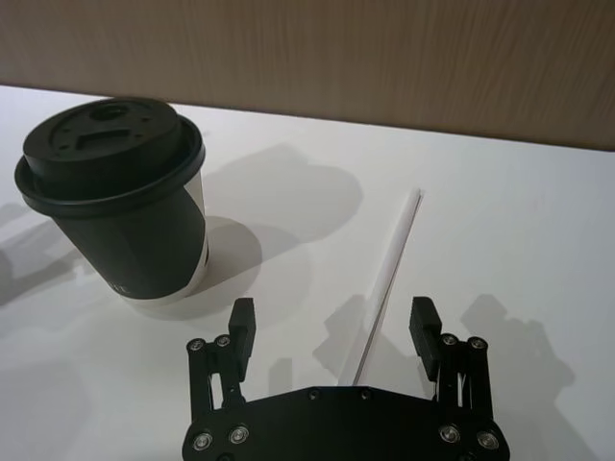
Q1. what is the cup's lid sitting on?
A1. the lid is on top of the cup at the left.

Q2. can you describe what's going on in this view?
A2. a black two-fingered gripper is open over a white surface, with a thin, pale straw-like stick lying just ahead of it. a paper cup with a lid stands off to the left, and there's a wood-grain panel along the back. several soft shadows fall across the surface.

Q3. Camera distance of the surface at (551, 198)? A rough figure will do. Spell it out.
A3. Twelve inches

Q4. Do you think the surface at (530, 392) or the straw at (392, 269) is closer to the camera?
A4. The surface at (530, 392)

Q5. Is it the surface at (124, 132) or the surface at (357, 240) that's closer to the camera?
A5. The surface at (124, 132)

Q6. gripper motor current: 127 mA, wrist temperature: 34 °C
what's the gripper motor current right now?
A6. 127 mA

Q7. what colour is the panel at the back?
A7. it's a brown wood-grain colour.

